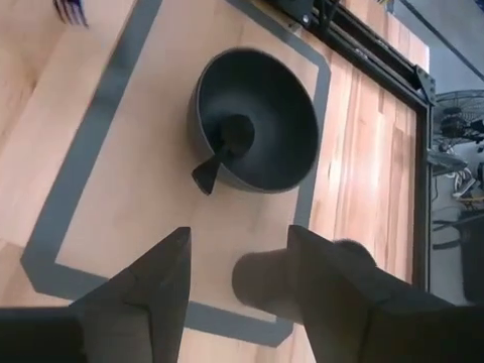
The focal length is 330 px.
Robot, is the black bowl at (248, 86) under 9 inches from your finger tips?
nope

distance from fingertips to the dark spoon at (237, 126) (inches)? Roughly is fine.
11 inches

